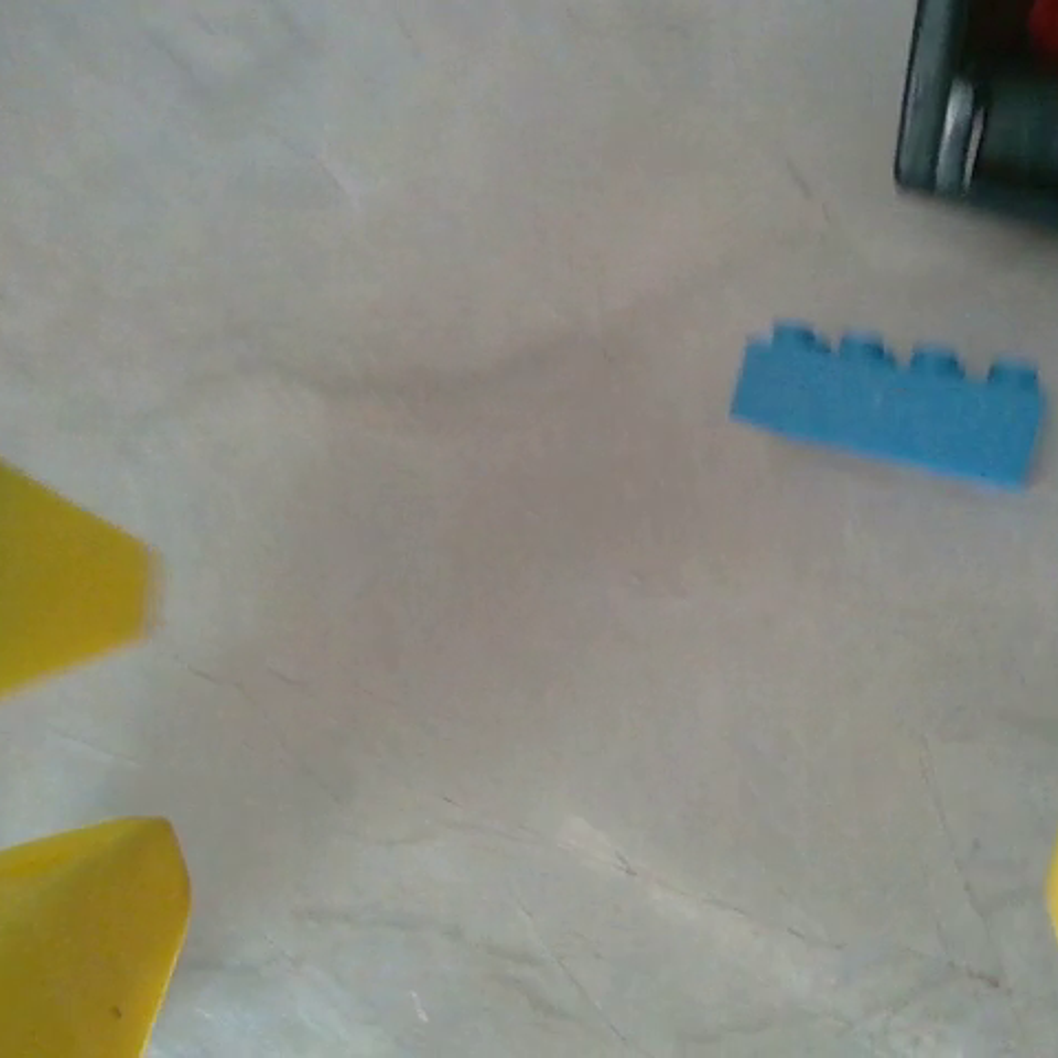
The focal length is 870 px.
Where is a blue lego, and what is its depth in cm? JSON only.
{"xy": [814, 391], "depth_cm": 19.0}
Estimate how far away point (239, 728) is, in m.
0.33
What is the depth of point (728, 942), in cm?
23.4
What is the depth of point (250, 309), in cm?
31.9
